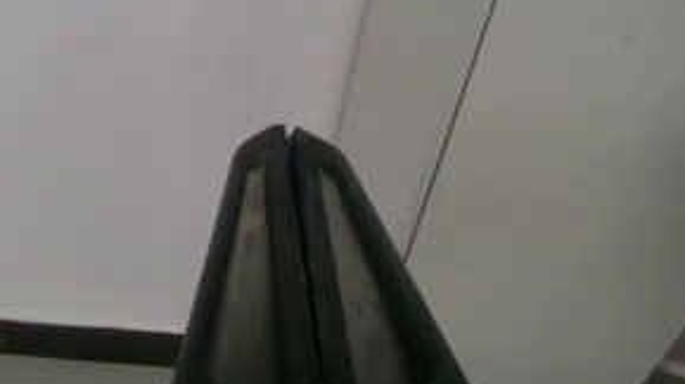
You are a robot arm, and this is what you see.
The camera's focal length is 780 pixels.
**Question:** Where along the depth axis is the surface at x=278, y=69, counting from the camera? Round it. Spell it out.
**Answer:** Seventy-five centimetres.

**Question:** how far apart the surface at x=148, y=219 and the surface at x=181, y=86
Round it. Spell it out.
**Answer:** Eighteen centimetres.

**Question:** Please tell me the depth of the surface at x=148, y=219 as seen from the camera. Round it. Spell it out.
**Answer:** Eighty-six centimetres.

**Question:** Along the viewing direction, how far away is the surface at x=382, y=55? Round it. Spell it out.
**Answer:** Sixty-four centimetres.

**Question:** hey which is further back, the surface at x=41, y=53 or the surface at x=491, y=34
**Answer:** The surface at x=41, y=53.

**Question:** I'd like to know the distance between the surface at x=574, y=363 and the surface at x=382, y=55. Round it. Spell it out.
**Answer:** Twenty-nine centimetres.

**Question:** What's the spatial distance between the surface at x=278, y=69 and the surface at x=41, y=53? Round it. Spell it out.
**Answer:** Twenty-three centimetres.

